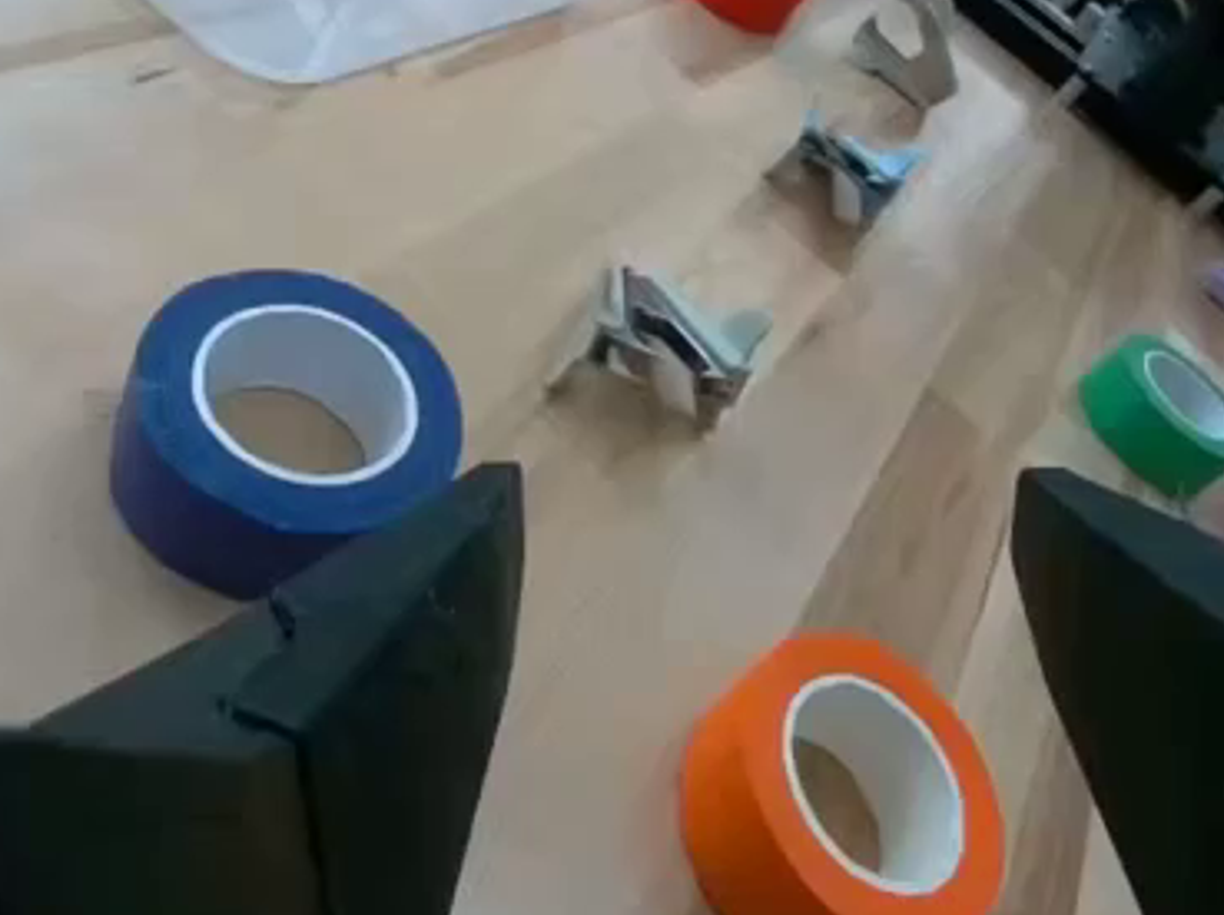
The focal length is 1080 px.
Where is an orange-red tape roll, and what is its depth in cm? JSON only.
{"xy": [834, 694], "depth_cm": 22.8}
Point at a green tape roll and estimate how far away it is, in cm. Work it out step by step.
Position in the image: (1165, 416)
Edge pixels: (1104, 358), (1219, 472)
Span in the image = √((1219 − 1104)² + (472 − 358)²) = 162 px
Physical span ≈ 5.8 cm
Depth = focal length × physical span ÷ span in the image = 1080 × 5.8 ÷ 162 = 38.7 cm
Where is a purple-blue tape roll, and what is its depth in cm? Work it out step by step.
Position in the image: (273, 329)
Edge pixels: (117, 500), (418, 332)
Span in the image = √((418 − 117)² + (500 − 332)²) = 345 px
Physical span ≈ 6.6 cm
Depth = focal length × physical span ÷ span in the image = 1080 × 6.6 ÷ 345 = 20.7 cm
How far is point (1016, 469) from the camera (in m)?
0.362
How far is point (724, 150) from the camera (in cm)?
41.0
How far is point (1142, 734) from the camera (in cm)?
8.3
